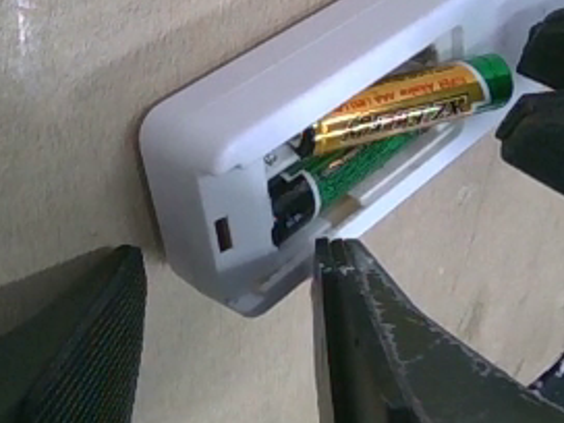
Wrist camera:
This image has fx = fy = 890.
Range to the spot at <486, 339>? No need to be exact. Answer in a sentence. In camera coordinates, the spot at <486, 339> has a depth of 27 cm.
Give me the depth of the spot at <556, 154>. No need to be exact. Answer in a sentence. The range from the camera to the spot at <556, 154> is 15 cm.
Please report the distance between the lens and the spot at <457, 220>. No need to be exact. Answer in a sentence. Measured from the camera, the spot at <457, 220> is 23 cm away.
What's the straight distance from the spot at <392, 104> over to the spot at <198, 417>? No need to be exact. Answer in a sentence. The real-world distance between the spot at <392, 104> and the spot at <198, 417> is approximately 8 cm.
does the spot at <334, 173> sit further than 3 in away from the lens yes
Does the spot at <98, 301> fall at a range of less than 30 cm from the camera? yes
